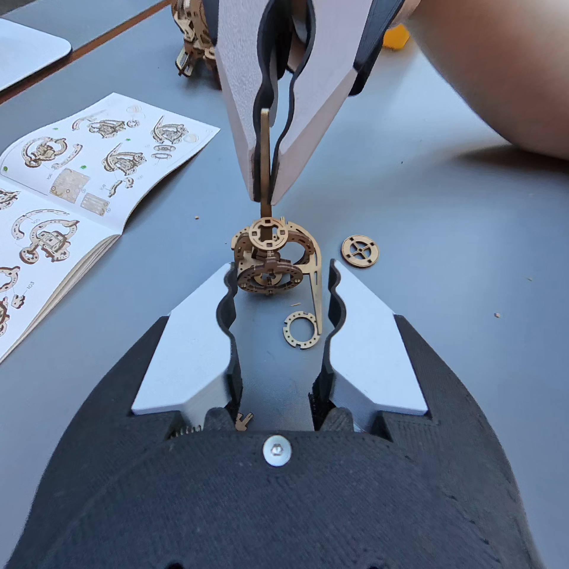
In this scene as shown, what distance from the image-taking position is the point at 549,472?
0.13 m

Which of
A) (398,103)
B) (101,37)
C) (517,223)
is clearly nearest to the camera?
(517,223)

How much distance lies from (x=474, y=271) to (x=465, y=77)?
0.545 ft

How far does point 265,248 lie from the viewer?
0.413 feet

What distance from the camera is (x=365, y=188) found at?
22.2 cm

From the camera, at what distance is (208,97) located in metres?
0.28

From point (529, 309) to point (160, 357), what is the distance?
0.793 feet

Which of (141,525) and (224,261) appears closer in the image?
(141,525)

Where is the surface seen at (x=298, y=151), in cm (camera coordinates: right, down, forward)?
(0.7, -6.2, 11.2)

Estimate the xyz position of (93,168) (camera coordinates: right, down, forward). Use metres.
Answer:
(-0.165, -0.100, 0.207)

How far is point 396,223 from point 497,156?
0.15m

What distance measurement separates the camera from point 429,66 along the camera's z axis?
31.9 cm

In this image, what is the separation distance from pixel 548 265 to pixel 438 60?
19.2 centimetres

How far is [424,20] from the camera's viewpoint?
7.02 inches

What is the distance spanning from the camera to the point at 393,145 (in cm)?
25.0

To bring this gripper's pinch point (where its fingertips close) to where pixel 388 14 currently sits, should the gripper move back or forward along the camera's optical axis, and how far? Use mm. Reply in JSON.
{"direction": "back", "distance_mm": 60}

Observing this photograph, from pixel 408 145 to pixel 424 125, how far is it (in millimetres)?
42

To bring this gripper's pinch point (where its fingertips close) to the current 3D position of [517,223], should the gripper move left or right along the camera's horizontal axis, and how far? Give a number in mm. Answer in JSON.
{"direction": "right", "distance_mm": 205}

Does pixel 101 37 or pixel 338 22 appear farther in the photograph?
pixel 101 37

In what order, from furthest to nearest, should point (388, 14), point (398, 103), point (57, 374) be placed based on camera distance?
point (398, 103)
point (57, 374)
point (388, 14)

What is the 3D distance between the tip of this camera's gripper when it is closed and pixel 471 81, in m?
0.23

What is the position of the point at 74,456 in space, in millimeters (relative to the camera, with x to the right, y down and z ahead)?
(-47, 38, 53)

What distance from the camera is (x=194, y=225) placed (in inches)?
7.81

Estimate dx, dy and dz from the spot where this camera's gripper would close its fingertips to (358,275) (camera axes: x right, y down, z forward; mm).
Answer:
(58, 8, 31)

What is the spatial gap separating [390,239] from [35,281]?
10.42 inches

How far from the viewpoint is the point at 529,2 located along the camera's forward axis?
0.16 meters
